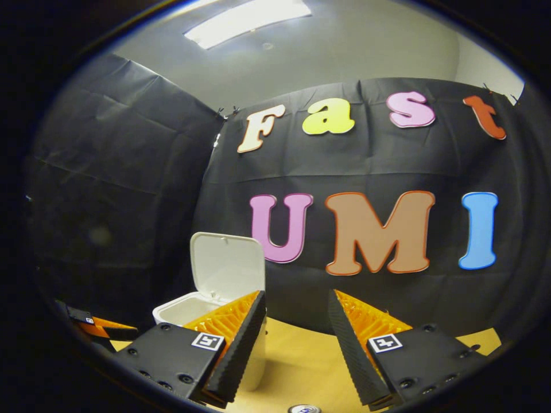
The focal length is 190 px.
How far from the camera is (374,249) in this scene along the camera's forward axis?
0.512 metres

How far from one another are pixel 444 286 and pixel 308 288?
480 millimetres

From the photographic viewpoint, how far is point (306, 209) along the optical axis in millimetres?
676

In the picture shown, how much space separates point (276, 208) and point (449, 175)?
0.652 metres

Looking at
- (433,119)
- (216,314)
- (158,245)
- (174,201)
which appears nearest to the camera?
(216,314)

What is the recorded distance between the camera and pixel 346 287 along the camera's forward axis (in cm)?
53.7

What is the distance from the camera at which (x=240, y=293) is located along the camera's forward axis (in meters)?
0.345

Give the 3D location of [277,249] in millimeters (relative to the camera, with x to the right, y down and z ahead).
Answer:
(7, 187, 710)

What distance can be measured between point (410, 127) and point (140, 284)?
54.30 inches

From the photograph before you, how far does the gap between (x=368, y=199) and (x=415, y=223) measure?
0.578 feet

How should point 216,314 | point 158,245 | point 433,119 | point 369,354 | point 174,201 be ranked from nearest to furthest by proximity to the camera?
point 369,354, point 216,314, point 433,119, point 158,245, point 174,201

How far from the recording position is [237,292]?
34.7 centimetres

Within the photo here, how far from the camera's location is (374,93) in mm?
624

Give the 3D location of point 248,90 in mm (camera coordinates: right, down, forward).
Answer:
(-296, -1280, 1507)

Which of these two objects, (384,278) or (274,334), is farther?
(274,334)

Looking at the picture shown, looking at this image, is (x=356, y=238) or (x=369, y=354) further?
(x=356, y=238)

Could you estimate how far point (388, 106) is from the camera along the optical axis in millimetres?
572

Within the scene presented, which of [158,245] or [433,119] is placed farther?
[158,245]

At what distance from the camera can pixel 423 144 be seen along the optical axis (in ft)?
1.533

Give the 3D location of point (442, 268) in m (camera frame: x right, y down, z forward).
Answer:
(0.498, 0.197, 0.370)

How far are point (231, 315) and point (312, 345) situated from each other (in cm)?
64.7

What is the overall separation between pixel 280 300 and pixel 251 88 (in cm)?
192.2

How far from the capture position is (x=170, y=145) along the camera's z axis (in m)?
0.835
